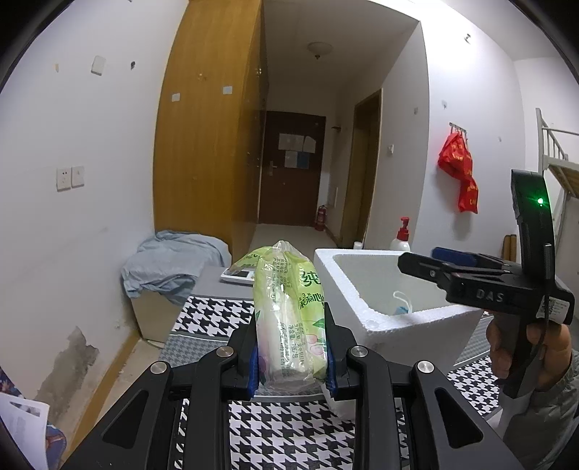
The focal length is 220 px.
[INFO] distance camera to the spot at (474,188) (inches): 48.1
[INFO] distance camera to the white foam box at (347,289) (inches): 8.2
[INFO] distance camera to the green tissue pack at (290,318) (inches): 3.6
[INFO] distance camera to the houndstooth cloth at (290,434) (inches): 7.6
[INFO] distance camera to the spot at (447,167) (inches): 47.2
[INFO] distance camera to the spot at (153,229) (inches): 53.5
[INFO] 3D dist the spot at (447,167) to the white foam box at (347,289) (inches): 61.8
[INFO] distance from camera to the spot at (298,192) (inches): 152.8
